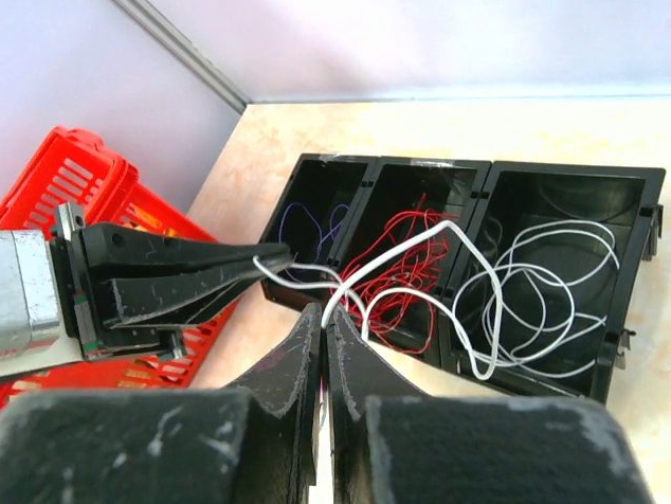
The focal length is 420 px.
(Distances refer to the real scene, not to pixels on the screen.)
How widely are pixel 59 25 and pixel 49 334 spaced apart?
666mm

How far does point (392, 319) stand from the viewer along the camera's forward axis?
1.295 ft

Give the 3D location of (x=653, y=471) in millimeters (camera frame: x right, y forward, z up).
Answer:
(217, 278, -150)

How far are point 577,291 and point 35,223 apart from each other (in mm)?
707

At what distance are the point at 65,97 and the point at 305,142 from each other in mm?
379

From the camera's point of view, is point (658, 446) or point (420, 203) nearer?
point (658, 446)

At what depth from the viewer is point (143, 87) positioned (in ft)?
2.351

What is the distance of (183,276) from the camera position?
0.745 feet

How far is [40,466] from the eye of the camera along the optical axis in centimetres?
3.0

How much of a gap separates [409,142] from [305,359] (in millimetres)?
477

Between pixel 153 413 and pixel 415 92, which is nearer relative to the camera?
pixel 153 413

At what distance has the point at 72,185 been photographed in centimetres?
63.0

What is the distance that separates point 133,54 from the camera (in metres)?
0.694

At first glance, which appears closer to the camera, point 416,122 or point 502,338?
point 502,338

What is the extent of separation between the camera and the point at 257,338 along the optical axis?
53.8 centimetres

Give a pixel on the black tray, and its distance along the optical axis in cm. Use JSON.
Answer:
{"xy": [569, 168], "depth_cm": 31.3}

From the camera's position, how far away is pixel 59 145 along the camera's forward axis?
1.962ft

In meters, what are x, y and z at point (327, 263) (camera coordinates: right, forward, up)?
(-0.008, 0.414, -0.011)
